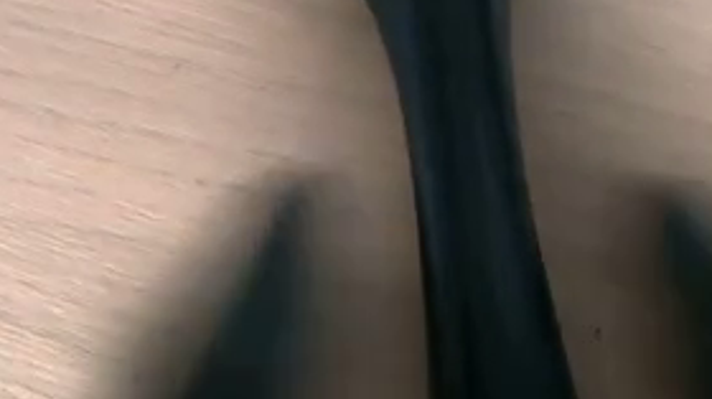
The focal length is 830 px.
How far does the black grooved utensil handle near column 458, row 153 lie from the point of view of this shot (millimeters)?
111 millimeters
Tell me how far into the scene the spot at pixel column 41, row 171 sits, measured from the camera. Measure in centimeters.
14.4 centimeters
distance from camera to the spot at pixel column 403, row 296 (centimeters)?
13.1 centimeters
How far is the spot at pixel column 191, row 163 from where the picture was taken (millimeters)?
142 millimeters
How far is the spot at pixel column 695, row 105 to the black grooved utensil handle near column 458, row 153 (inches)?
2.1 inches
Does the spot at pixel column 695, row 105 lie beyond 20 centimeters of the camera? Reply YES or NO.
NO
